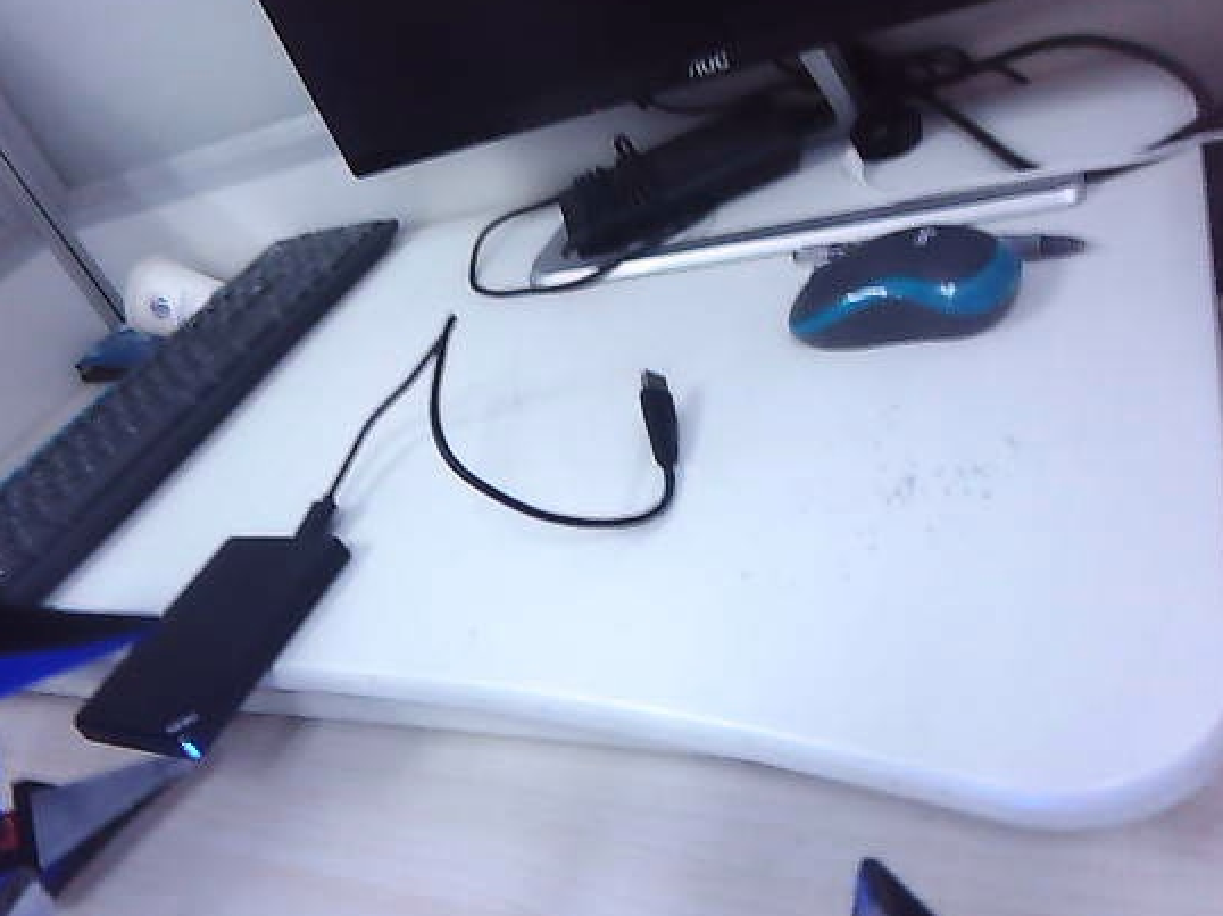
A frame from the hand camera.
Tracing a straight line with your finger from the blue-black mouse toward the monitor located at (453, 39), do you move left or right?
Left.
With zero at the image's left edge, would a horizontal ruler reading at the blue-black mouse exceed one at the monitor?
Yes.
If the image were displayed upside down on a monitor, which of the monitor or the blue-black mouse would a viewer see further down the screen?
The monitor.
